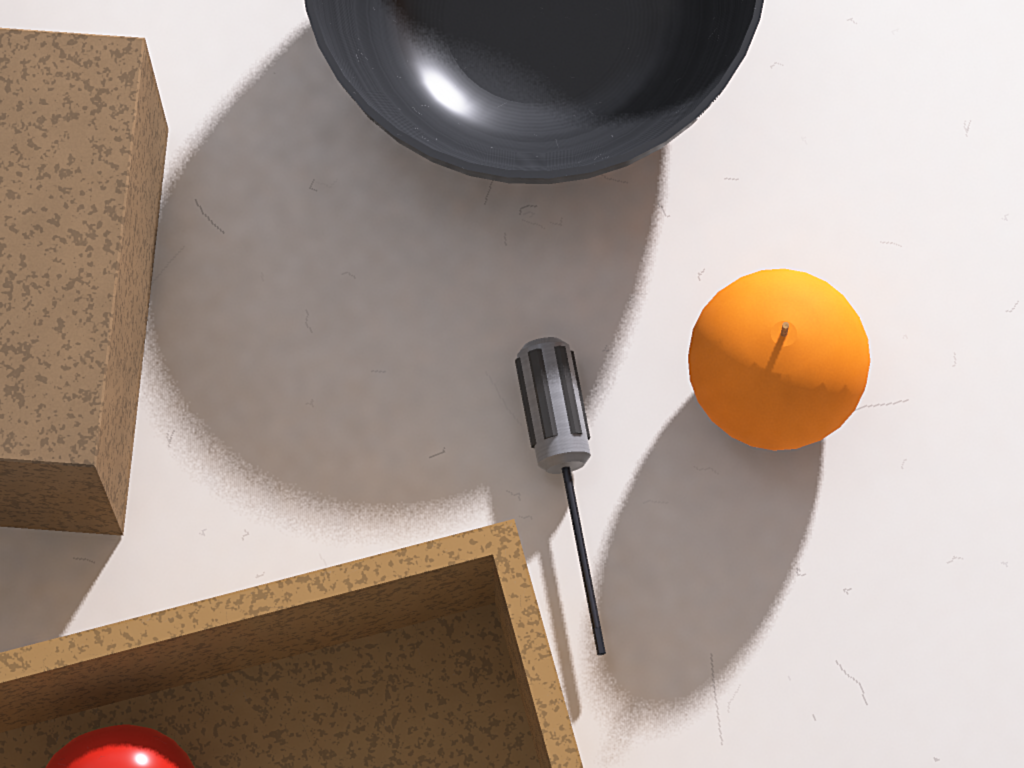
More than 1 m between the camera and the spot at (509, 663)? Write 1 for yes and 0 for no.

1

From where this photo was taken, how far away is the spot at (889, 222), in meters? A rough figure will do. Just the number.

1.5

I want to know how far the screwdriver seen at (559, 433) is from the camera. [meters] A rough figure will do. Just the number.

1.4

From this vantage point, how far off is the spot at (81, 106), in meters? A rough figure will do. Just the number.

1.4

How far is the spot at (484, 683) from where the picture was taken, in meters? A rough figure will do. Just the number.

1.4

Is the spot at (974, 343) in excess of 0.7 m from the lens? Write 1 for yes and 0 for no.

1

